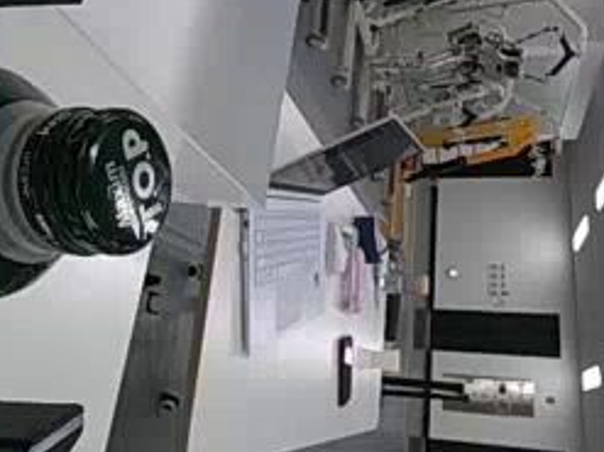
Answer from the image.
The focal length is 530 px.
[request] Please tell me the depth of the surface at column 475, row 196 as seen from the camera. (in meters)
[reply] 7.29 m
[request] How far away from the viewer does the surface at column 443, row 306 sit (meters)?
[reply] 7.18 m
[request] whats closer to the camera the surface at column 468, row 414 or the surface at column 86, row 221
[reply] the surface at column 86, row 221
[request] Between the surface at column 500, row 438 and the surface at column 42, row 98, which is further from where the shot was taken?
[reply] the surface at column 500, row 438
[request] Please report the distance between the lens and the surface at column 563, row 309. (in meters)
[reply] 6.76 m
